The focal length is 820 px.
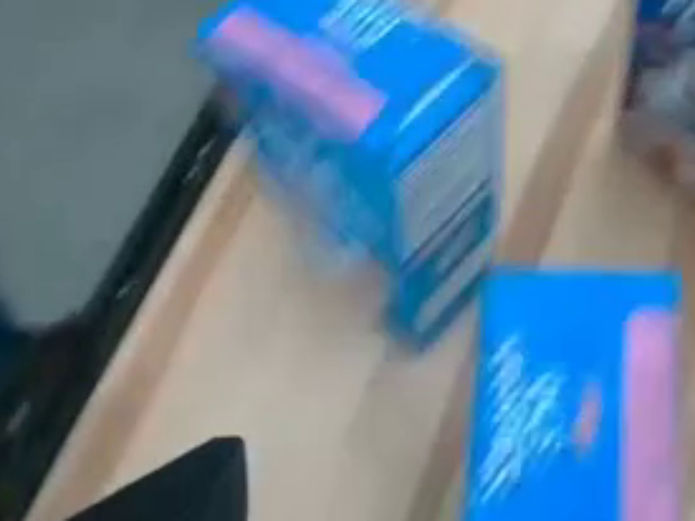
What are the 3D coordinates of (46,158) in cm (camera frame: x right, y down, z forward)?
(-48.0, -16.1, 136.4)

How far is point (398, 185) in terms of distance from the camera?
199 millimetres

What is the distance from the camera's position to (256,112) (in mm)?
227

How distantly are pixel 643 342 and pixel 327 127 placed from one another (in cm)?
8.9

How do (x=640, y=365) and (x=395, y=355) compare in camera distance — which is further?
(x=395, y=355)

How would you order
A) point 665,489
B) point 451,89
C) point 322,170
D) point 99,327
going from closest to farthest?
point 665,489 → point 451,89 → point 322,170 → point 99,327

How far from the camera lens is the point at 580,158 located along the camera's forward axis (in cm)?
32.2

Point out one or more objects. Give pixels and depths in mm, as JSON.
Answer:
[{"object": "blue box", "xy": [572, 446], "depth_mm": 152}]

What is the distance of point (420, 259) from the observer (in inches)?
9.36

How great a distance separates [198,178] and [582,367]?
227 millimetres

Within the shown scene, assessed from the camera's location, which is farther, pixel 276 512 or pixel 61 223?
pixel 61 223

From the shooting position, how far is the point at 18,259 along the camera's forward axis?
1.28 m

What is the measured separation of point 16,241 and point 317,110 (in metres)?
1.21

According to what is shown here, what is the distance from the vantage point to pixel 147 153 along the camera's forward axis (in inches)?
52.29

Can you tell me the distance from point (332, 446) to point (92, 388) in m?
0.10

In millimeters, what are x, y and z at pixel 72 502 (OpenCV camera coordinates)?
(-99, 88, 295)

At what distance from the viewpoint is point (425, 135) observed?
19.4 cm

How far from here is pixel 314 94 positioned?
201mm
